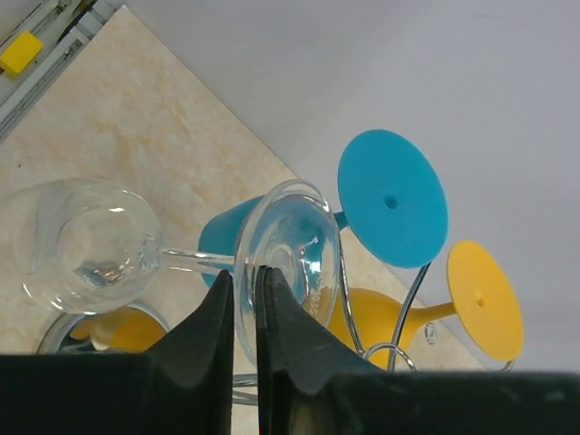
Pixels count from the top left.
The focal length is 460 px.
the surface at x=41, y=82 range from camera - 462 mm
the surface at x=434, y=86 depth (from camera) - 518 mm
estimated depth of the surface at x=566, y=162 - 549 mm
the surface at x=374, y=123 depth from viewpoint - 583 mm
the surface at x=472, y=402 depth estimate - 34 mm
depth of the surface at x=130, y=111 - 516 mm
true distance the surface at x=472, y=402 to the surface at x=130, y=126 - 531 mm
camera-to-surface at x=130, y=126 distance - 513 mm
